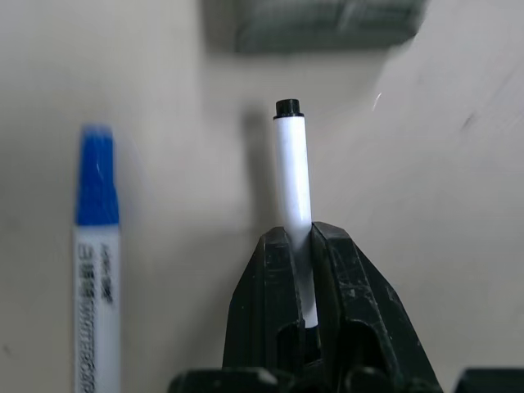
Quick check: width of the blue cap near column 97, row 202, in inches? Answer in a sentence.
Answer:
The physical width of the blue cap near column 97, row 202 comes out to 0.4 in.
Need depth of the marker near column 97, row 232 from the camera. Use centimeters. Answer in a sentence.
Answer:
Measured from the camera, the marker near column 97, row 232 is 10.6 cm away.
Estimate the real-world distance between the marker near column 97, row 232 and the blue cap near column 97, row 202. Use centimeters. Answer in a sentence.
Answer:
A string stretched from the marker near column 97, row 232 to the blue cap near column 97, row 202 would measure 1.0 cm.
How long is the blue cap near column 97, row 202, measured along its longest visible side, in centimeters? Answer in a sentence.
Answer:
Along its longest axis, the blue cap near column 97, row 202 measures 3.3 cm.
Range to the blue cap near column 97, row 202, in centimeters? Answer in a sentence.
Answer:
The range from the camera to the blue cap near column 97, row 202 is 10.5 cm.
